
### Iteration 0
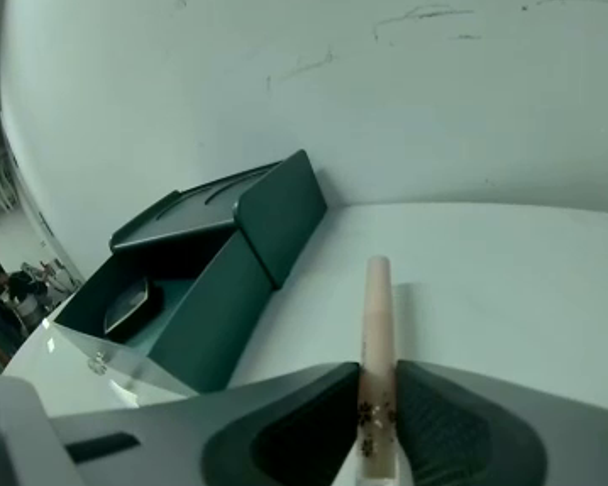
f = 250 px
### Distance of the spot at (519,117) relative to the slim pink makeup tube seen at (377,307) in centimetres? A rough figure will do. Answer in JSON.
{"result_cm": 21}

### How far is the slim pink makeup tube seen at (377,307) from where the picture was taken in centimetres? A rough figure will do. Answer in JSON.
{"result_cm": 13}

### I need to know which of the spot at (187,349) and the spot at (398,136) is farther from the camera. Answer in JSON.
{"result": "spot at (398,136)"}

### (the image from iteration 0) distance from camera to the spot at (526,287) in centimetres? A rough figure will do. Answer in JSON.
{"result_cm": 12}

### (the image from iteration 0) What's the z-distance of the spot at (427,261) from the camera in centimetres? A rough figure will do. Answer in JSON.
{"result_cm": 18}


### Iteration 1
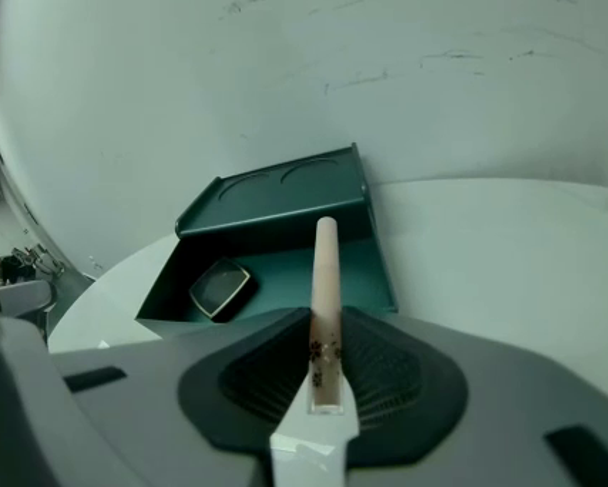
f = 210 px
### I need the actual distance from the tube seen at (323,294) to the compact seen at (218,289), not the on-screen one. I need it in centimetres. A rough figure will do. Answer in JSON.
{"result_cm": 15}

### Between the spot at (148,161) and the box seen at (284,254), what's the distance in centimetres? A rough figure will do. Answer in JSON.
{"result_cm": 42}

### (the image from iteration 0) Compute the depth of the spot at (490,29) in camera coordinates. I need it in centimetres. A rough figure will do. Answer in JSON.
{"result_cm": 13}

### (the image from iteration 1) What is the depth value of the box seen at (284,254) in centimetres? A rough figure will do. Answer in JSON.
{"result_cm": 27}

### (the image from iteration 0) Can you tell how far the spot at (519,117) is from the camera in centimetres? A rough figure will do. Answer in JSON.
{"result_cm": 16}

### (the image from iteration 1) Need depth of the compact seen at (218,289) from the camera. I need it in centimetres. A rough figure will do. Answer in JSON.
{"result_cm": 24}

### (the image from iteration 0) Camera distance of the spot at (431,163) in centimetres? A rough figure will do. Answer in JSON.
{"result_cm": 23}

